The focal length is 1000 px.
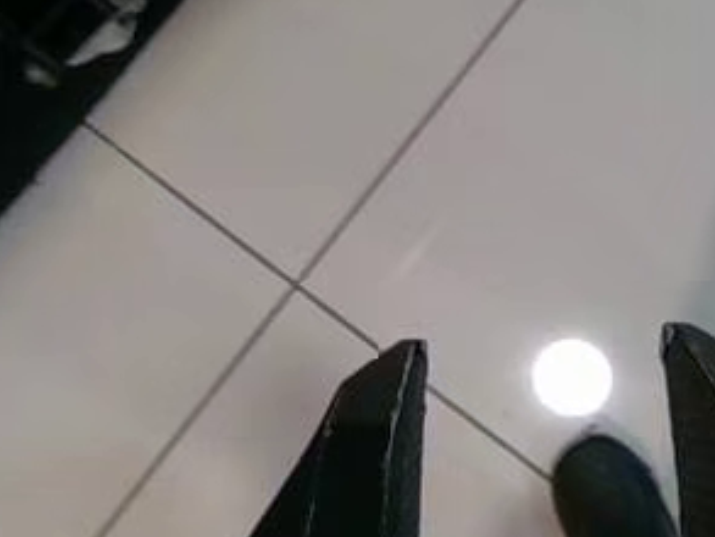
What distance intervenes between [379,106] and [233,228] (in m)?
0.137

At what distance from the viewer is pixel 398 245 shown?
2.301ft

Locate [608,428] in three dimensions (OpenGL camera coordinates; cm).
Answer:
(17.5, -11.1, -67.4)

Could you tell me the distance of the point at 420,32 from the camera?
72.0cm

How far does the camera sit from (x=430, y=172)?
2.316 feet

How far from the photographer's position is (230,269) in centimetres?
71.0

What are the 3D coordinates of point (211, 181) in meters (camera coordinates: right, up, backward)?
(-0.104, 0.064, -0.722)

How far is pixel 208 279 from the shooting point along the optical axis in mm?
711

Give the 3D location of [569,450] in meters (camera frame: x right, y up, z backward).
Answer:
(0.147, -0.125, -0.671)

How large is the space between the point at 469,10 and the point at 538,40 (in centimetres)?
5.5

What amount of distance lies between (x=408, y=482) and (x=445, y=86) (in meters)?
0.638

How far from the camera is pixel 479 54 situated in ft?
2.337

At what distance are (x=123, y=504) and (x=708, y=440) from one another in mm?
656

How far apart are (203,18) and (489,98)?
0.725 feet

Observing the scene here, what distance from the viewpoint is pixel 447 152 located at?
706mm

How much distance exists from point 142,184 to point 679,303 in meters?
0.393

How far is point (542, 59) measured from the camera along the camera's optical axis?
0.708m

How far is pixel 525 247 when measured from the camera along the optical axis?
0.693 metres
